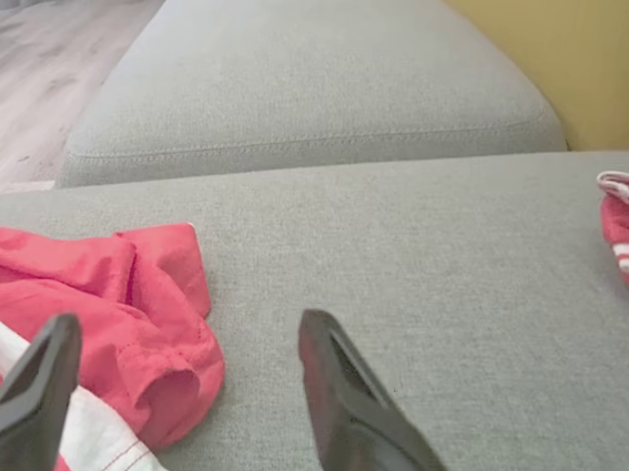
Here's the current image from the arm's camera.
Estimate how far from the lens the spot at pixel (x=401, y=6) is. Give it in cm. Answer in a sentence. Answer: The range from the camera to the spot at pixel (x=401, y=6) is 90.5 cm.
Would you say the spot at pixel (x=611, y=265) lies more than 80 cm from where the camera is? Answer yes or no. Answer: no
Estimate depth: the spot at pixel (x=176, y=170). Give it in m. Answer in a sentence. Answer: The spot at pixel (x=176, y=170) lies at roughly 0.584 m from the camera.
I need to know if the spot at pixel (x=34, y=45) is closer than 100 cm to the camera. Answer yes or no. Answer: no
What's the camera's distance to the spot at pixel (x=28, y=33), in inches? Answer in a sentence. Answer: The spot at pixel (x=28, y=33) appears at a camera distance of 105.3 in.
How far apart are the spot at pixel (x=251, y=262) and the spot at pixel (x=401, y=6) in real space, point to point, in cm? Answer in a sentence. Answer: As the crow flies, the spot at pixel (x=251, y=262) to the spot at pixel (x=401, y=6) is 70.5 cm.
